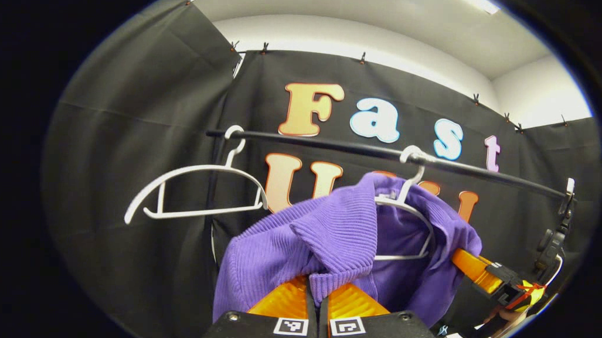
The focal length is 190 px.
Estimate the distance from the camera to the black rail at (473, 171). I need it in centimeters. A rough figure will do. Number only. -> 19
does the camera sit more than 40 centimetres from the point at (476, 223)
True or false? -> True
When you look at this photo, can you tell me which of the two, the point at (244, 212) or the point at (211, 197), is positioned farther away from the camera that took it? -> point at (244, 212)
Checking: how far is the point at (304, 38) from my camera right now? I need it in centimeters. A rough figure will do. Number only. -> 92
At what distance from the camera does the point at (182, 216) appear? I need it in centimeters. A rough figure will do. Number only. -> 24
